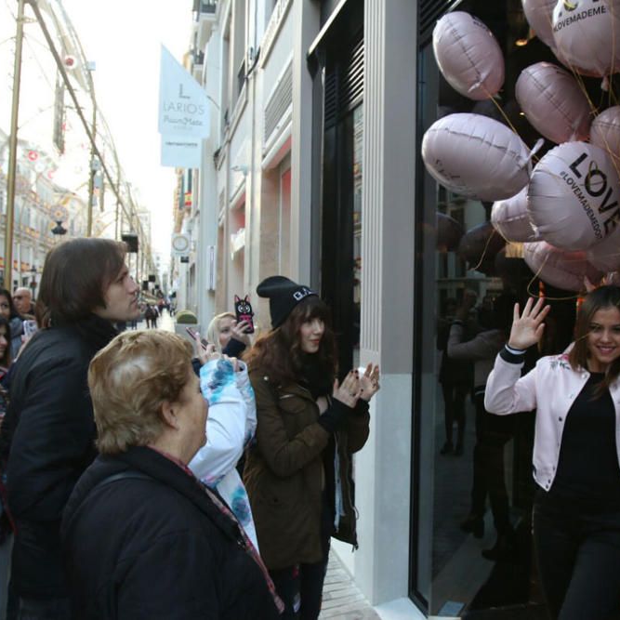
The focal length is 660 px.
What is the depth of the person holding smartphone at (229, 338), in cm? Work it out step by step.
Edge pixels: (206, 334), (252, 334)
Physical size parallel to the image plane ≈ 24.6 cm
Size in the image = 252 − 206 = 46 px
Distance = focal length × physical size / size in the image = 660 × 24.6 / 46 = 353.0 cm
